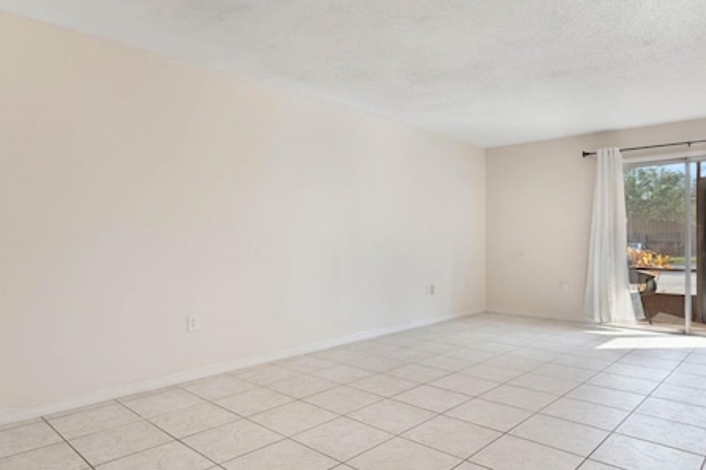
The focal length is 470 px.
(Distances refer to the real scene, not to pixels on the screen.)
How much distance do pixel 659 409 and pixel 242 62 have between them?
3.62 m

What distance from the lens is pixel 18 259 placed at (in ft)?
9.03

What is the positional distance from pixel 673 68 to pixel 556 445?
116 inches

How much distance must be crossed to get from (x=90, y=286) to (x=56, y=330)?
1.05 feet

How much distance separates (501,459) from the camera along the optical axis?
2.25 meters

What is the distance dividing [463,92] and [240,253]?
7.78 feet

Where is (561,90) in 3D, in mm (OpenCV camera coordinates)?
(1812, -1252, 4093)

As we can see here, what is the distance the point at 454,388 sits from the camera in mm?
3315

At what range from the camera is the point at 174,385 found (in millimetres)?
3371

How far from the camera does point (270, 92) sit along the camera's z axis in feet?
13.3

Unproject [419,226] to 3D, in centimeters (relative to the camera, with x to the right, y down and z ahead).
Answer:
(79, -10, 561)

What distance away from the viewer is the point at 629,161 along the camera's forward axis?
551 centimetres

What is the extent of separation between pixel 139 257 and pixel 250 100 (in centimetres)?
156

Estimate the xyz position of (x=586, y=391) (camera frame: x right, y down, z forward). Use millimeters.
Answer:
(1610, 1083, 3222)

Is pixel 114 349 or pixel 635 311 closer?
pixel 114 349

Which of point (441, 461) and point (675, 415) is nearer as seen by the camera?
point (441, 461)

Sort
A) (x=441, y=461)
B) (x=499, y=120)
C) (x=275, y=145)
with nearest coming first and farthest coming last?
1. (x=441, y=461)
2. (x=275, y=145)
3. (x=499, y=120)

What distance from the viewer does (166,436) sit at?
254cm

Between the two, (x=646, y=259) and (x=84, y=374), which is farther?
(x=646, y=259)

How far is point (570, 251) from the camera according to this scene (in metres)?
5.94

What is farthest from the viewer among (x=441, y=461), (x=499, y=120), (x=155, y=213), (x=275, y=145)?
(x=499, y=120)

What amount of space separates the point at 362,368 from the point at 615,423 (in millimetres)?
1833

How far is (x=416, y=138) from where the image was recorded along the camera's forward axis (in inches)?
219
